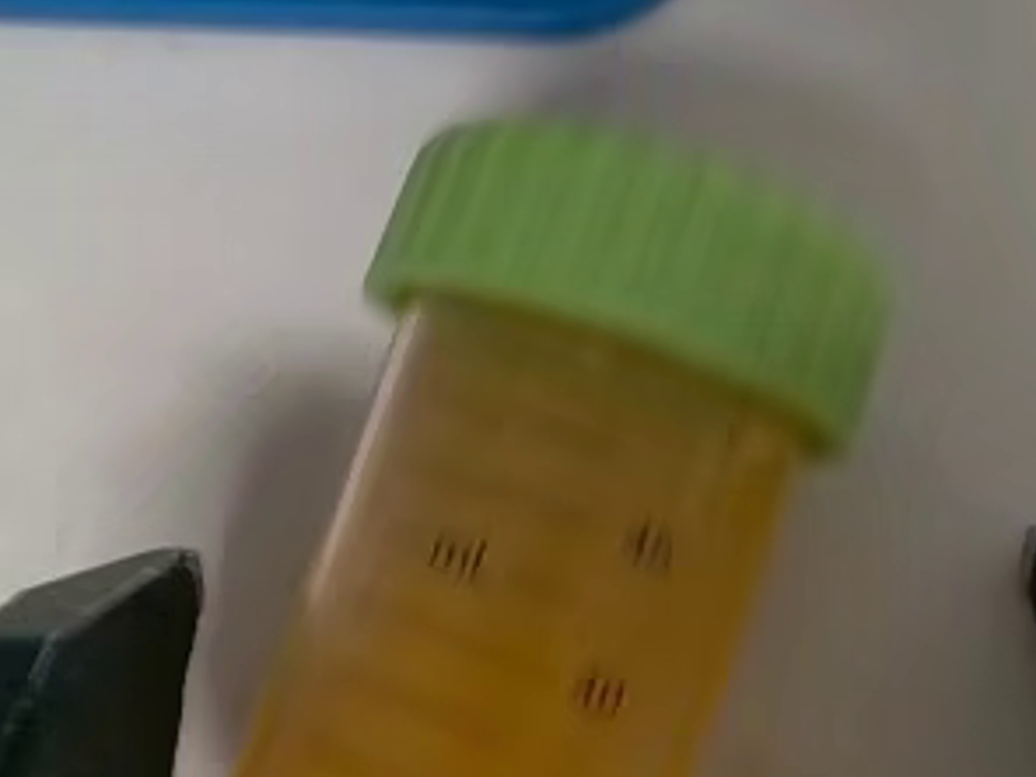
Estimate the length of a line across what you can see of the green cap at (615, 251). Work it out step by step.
Real size ≈ 3.4 cm
Edges: (406, 182), (880, 340)
Apparent size = √((880 − 406)² + (340 − 182)²) = 500 px
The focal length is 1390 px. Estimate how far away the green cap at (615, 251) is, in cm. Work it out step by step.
Depth = focal length × real size ÷ apparent size = 1390 × 3.4 ÷ 500 = 9.5 cm
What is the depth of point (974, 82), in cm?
11.0
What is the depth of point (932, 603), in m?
0.10
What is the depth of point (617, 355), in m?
0.09
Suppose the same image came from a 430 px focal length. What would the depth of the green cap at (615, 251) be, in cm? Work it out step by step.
Depth = focal length × real size ÷ apparent size = 430 × 3.4 ÷ 500 = 2.9 cm
